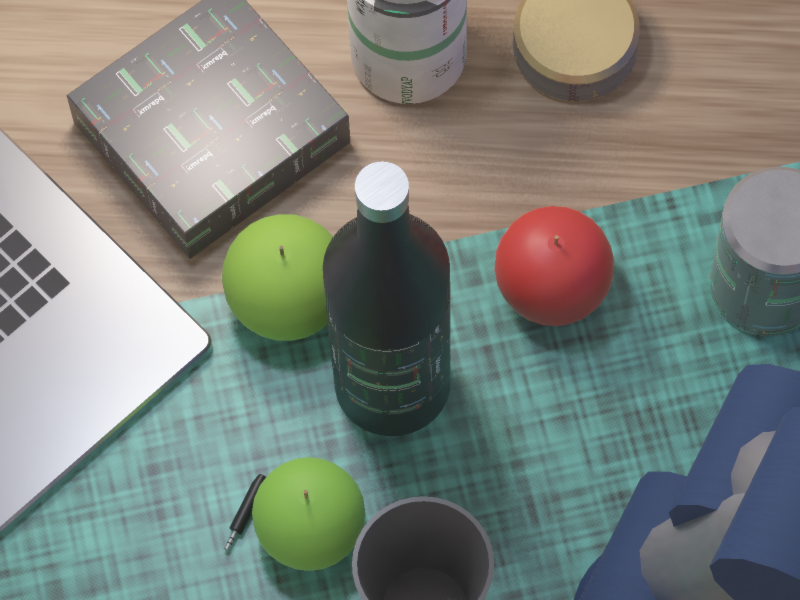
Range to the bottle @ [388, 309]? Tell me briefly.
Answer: About 1.73 m.
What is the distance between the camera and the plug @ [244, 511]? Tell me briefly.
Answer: Its depth is about 1.89 m.
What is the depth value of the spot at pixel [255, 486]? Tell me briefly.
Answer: 1.89 m from the camera.
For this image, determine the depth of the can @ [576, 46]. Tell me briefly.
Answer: Depth: 1.98 m.
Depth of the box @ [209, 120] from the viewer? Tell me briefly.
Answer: It's 1.96 m away.
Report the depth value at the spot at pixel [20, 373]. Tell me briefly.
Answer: 1.92 m from the camera.
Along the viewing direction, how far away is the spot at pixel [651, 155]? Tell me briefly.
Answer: Looks like 1.99 m.
